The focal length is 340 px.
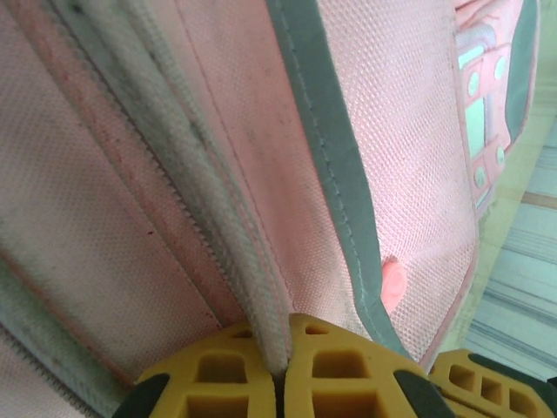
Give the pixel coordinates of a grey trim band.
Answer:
(322, 157)

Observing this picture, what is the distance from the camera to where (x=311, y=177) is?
8.9 centimetres

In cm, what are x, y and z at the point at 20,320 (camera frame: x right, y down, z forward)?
(-4.7, 2.1, 6.1)

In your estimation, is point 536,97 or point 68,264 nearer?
point 68,264

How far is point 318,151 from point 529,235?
2.631ft

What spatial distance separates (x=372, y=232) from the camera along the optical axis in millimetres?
105

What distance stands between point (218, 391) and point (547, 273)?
0.819m

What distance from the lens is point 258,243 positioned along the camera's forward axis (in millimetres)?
68

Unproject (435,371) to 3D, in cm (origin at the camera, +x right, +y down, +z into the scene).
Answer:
(7.4, 7.5, 15.4)

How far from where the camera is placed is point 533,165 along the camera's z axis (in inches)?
26.02

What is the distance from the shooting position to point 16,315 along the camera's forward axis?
61 millimetres

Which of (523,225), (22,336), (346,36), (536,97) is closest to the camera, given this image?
(22,336)

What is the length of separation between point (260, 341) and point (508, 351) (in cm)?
79.9

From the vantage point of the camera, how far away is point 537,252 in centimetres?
68.1

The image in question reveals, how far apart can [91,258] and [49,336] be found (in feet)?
0.055

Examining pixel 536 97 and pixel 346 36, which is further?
pixel 536 97

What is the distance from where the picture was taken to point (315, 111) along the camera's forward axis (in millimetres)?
83

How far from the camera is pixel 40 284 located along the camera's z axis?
6.3cm
